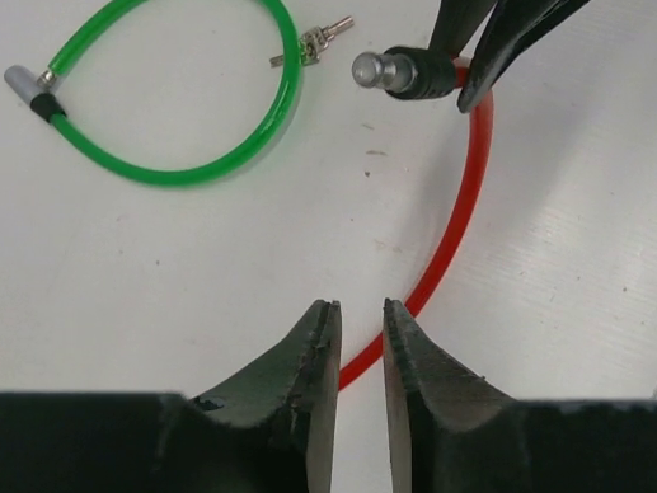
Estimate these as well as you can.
- Pixel (x=519, y=76) from pixel (x=116, y=325), distance, in inches? Reply in plain English.
- Between pixel (x=519, y=76) and pixel (x=116, y=325), the distance is 14 inches.
- How far is pixel (x=637, y=215) located from pixel (x=301, y=458), in inches? Reply in plain English.
- The segment joining pixel (x=637, y=215) and pixel (x=301, y=458) has a length of 13 inches.
- How far away from the viewer does pixel (x=258, y=127) sit, in inches? Reply in plain English.
- Pixel (x=258, y=127) appears at a camera distance of 15 inches.
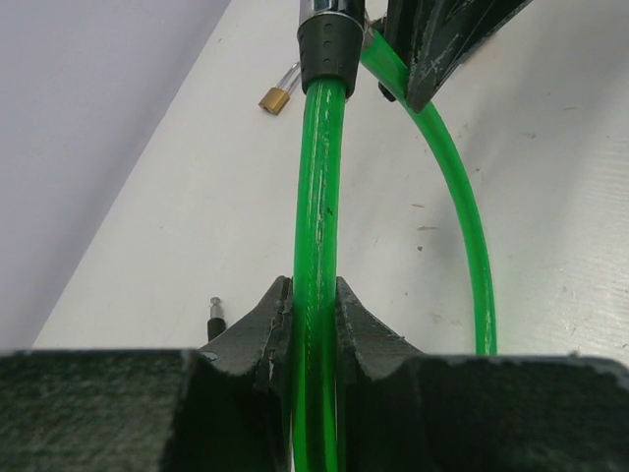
- Pixel (x=132, y=335) from pixel (x=579, y=141), distance, in inches? Reply in plain English.
- Between pixel (x=132, y=335) and pixel (x=579, y=141), the distance is 18 inches.
- How far is pixel (x=302, y=97) located from pixel (x=103, y=77), in inches? Reply in plain English.
- The segment joining pixel (x=302, y=97) and pixel (x=103, y=77) has a length of 12 inches.
- How far away from the viewer does pixel (x=132, y=335) sit, in inches? Reply in plain English.
- Pixel (x=132, y=335) appears at a camera distance of 16 inches.
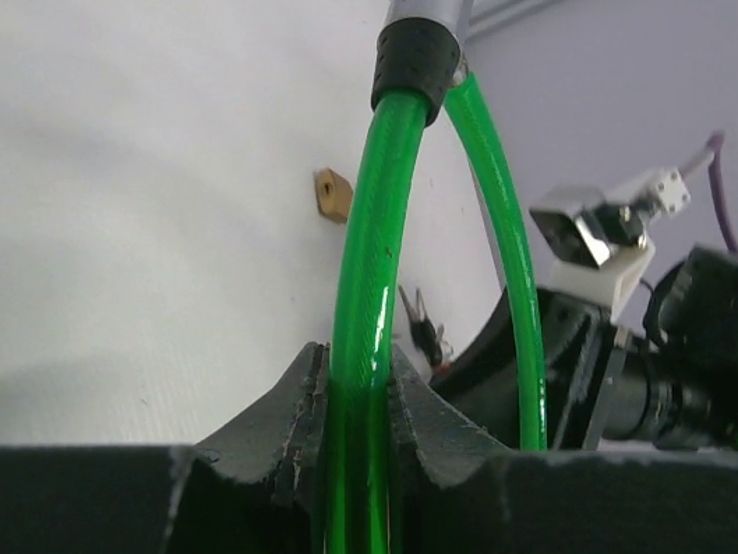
- Pixel (x=158, y=151) from pixel (x=314, y=282), distance, in inches? Reply in plain English.
- Between pixel (x=158, y=151) and pixel (x=314, y=282), the distance is 5 inches.
- How far is pixel (x=666, y=123) located from pixel (x=674, y=257), in inches? Reply in plain English.
- The segment joining pixel (x=666, y=123) and pixel (x=674, y=257) has a length of 6 inches.
- How far away from the viewer does pixel (x=158, y=151) sit, in inches? Reply in plain English.
- Pixel (x=158, y=151) appears at a camera distance of 9 inches.
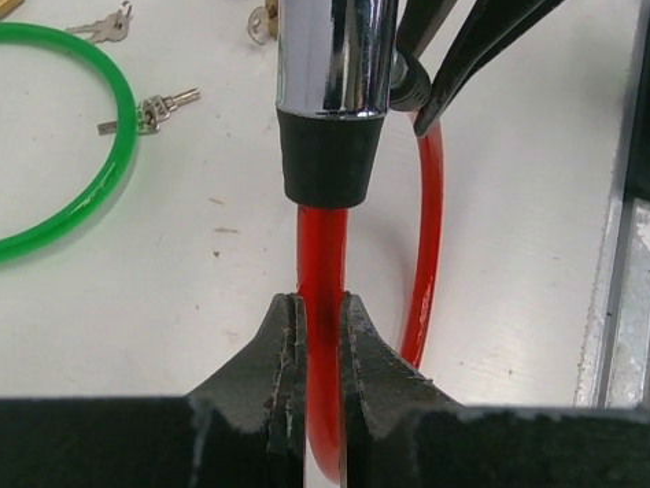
- Pixel (x=163, y=25) from pixel (x=624, y=178), distance, in inches? Reply in plain English.
- Between pixel (x=163, y=25) and pixel (x=624, y=178), the distance is 14 inches.
- How far is pixel (x=575, y=220) located from pixel (x=612, y=220), in inches? Reply in plain English.
- The segment joining pixel (x=575, y=220) and pixel (x=612, y=220) has a length of 1 inch.
- How far away from the viewer does pixel (x=551, y=305) sit, in inches? Reply in plain English.
- Pixel (x=551, y=305) appears at a camera distance of 13 inches.
